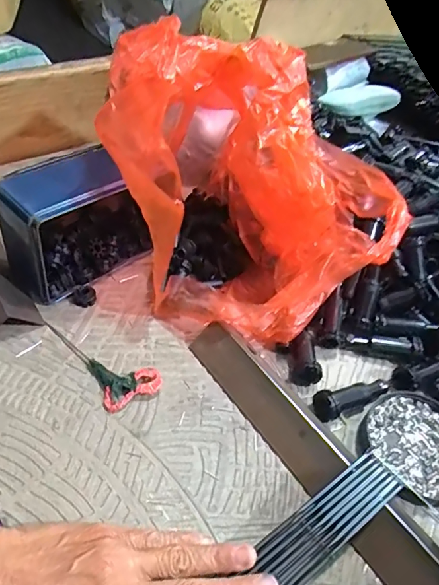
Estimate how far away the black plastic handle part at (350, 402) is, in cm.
36.4
